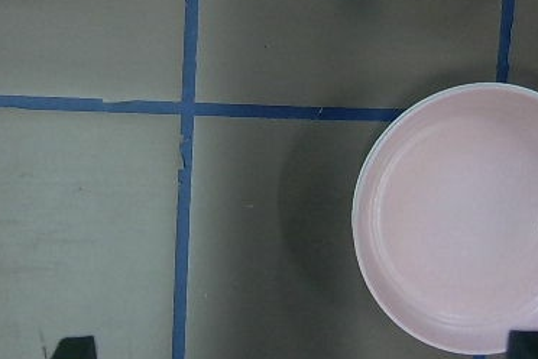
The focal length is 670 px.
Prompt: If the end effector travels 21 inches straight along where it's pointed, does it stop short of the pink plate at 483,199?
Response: Nope.

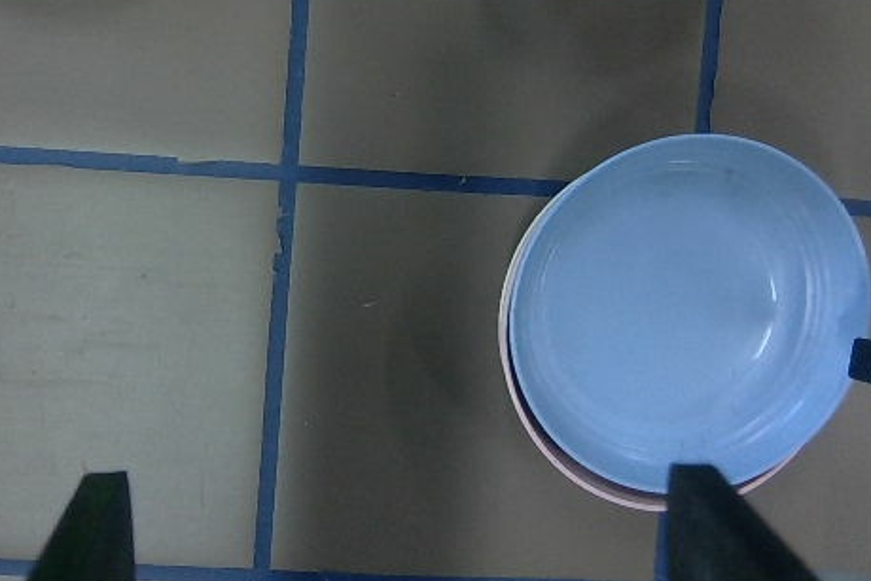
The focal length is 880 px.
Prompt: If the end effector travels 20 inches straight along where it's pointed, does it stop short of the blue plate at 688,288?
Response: Nope.

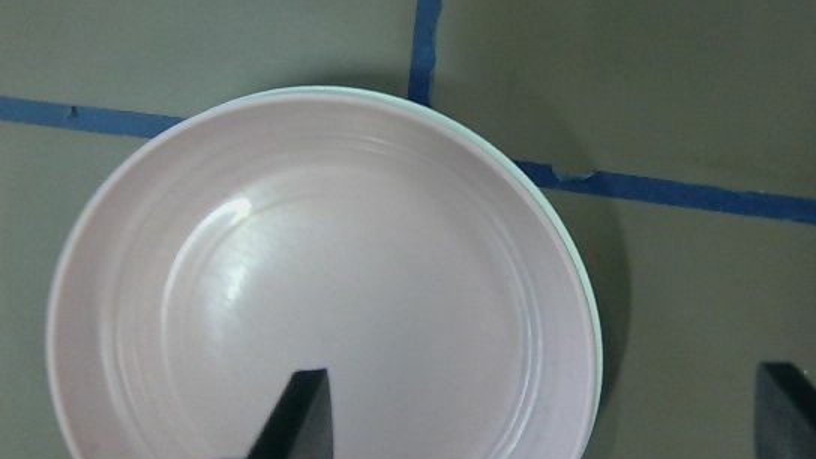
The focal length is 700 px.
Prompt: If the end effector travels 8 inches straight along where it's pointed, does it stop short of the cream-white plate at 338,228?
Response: Nope.

